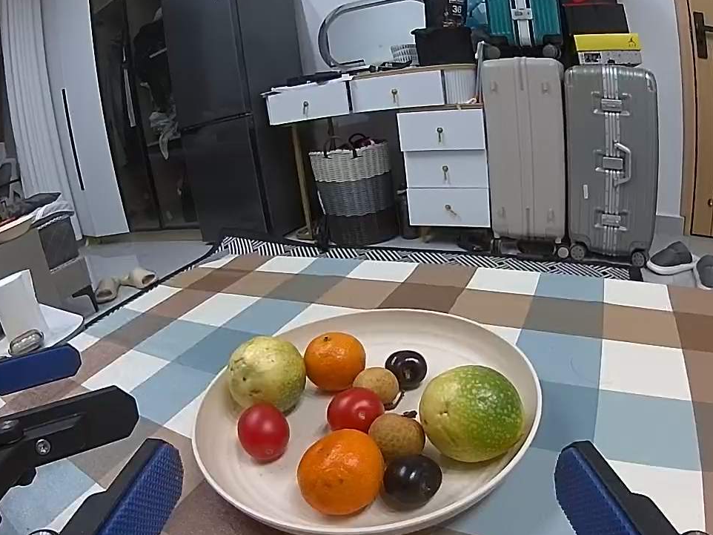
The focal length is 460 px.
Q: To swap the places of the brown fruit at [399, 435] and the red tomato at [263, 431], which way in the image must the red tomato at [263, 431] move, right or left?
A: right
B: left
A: A
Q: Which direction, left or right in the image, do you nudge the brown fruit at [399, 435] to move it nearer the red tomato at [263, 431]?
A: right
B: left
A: B
